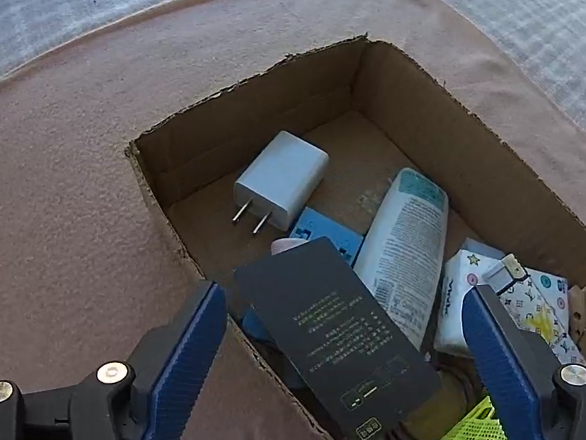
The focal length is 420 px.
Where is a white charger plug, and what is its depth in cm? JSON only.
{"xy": [281, 180], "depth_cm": 22.5}
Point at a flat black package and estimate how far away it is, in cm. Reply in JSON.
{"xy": [336, 339], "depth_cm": 17.9}
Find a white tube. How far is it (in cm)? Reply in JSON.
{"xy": [408, 249], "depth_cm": 21.8}
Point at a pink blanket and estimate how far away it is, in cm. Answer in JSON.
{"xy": [20, 256], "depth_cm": 19.2}
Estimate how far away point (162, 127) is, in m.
0.188
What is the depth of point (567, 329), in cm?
20.6
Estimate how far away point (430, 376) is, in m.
0.176
